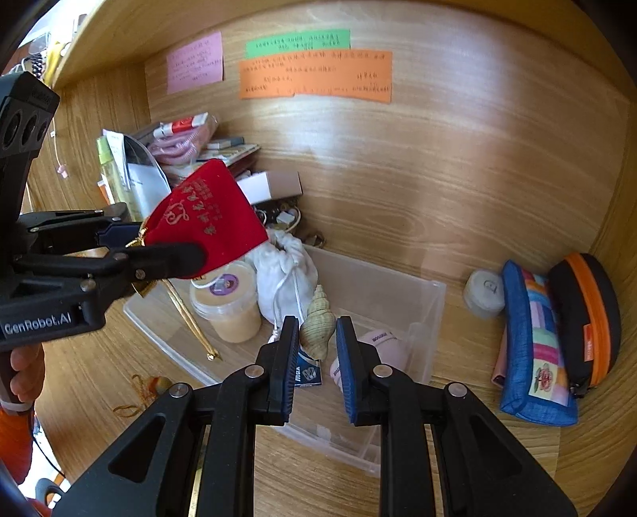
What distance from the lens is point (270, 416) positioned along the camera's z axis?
0.066 meters

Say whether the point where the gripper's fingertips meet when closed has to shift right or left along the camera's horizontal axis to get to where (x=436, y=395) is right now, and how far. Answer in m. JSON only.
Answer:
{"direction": "right", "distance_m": 0.041}

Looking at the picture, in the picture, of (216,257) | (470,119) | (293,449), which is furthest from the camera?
(470,119)

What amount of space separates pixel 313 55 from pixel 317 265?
24.8 cm

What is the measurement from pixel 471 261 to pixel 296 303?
243 mm

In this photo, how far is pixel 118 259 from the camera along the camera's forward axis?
8.1 cm

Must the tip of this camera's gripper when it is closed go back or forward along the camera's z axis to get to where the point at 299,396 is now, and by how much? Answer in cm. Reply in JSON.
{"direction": "forward", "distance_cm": 7.1}

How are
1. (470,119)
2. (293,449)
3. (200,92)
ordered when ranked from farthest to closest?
(200,92), (470,119), (293,449)

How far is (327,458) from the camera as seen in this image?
0.509 feet

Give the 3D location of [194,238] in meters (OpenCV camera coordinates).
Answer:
(-0.066, -0.014, 0.123)

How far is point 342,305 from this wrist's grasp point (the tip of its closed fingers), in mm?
145

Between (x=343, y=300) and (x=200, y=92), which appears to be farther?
(x=200, y=92)

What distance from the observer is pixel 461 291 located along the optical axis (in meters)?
0.290

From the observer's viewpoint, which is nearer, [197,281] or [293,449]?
[293,449]

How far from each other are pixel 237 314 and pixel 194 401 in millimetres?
140

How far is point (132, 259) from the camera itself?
0.093 meters

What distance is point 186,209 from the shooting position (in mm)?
121

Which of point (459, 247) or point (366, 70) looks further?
point (459, 247)

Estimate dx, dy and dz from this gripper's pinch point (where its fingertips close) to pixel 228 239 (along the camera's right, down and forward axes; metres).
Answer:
(-0.050, -0.051, 0.004)

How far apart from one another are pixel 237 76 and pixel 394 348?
14.97 inches

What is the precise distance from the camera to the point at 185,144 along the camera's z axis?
0.857 feet

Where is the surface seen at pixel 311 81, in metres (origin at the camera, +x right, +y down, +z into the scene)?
(-0.004, -0.219, 0.235)

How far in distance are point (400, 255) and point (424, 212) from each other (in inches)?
2.92

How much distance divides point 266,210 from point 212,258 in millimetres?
195

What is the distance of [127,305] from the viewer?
0.599ft

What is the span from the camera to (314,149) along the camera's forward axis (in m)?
0.294

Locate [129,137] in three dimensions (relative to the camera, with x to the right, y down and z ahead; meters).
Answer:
(-0.202, -0.138, 0.183)
